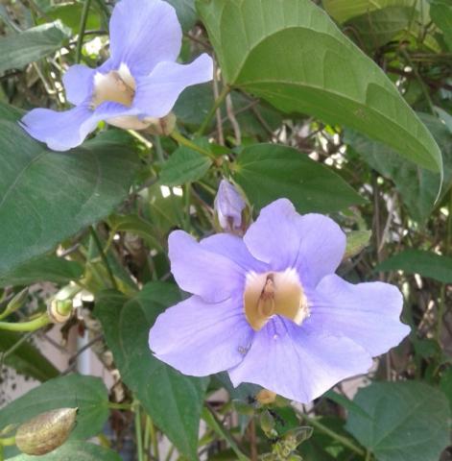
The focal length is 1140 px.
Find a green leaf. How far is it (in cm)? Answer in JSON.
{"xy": [291, 180], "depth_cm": 37.4}
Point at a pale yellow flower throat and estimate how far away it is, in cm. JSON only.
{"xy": [274, 298], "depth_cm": 33.3}
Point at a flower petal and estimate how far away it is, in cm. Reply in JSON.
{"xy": [299, 361], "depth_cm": 30.1}
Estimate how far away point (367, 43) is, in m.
0.486
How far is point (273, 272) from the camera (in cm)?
32.0
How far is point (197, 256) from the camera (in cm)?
30.1
